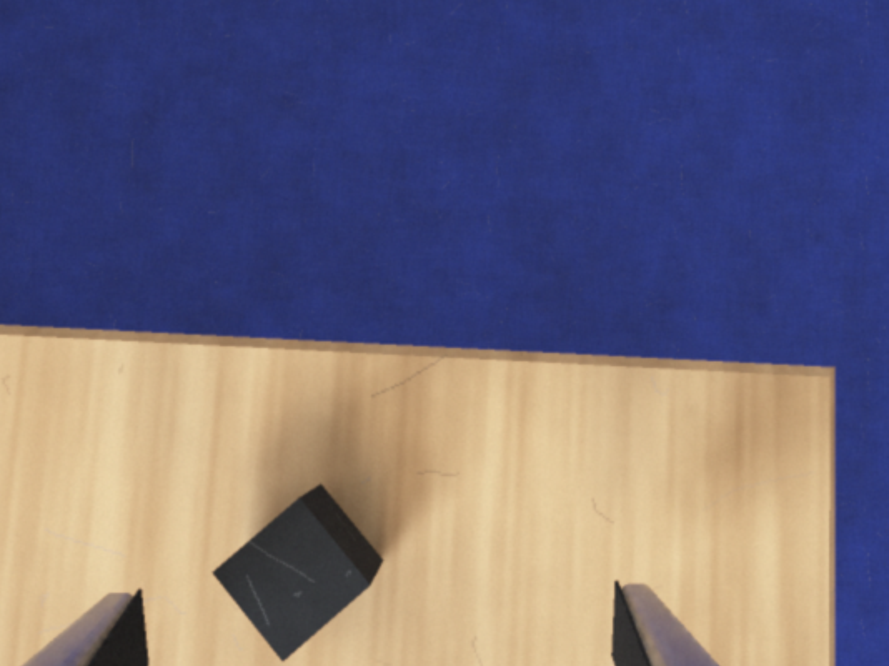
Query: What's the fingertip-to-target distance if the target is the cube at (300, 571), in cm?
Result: 1.6cm
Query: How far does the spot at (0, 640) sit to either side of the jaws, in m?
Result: Left 0.073m
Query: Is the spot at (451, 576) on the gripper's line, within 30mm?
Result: Yes
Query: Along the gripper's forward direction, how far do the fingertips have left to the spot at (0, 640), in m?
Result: 0.022m
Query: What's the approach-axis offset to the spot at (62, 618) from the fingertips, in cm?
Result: 2.2cm
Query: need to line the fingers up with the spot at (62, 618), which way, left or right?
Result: Left
